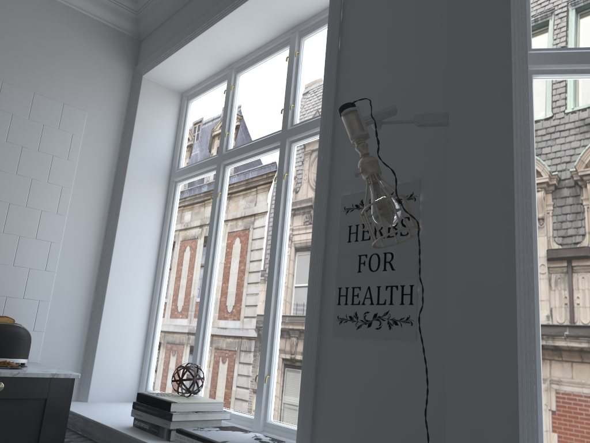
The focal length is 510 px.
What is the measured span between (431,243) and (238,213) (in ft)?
5.04

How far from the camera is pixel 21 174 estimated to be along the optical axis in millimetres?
2863

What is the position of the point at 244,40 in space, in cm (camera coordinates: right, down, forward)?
(-28, -101, 286)

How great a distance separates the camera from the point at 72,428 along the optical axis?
2618mm

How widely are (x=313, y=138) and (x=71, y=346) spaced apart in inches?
72.2

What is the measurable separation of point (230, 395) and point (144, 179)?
1511 millimetres

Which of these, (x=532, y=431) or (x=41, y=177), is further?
(x=41, y=177)

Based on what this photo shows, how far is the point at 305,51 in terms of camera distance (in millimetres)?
2658

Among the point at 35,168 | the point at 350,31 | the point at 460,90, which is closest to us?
the point at 460,90

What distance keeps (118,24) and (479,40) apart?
9.31 ft

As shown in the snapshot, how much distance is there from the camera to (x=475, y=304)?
3.34ft

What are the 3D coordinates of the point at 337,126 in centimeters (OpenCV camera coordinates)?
(15, -34, 181)

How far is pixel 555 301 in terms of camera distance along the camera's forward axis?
1.58m

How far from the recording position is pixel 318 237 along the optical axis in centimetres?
175

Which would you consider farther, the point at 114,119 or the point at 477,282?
the point at 114,119

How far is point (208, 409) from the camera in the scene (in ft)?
7.06

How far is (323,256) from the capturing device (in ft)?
5.60

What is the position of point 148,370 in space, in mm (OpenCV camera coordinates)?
(-881, 898, 3081)

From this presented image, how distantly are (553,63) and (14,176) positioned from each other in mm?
2687

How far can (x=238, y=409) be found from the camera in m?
2.41

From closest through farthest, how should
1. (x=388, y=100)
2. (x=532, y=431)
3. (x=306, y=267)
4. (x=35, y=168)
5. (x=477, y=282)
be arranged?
(x=477, y=282) < (x=532, y=431) < (x=388, y=100) < (x=306, y=267) < (x=35, y=168)

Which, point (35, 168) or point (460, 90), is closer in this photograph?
point (460, 90)

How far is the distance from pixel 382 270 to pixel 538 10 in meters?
1.14
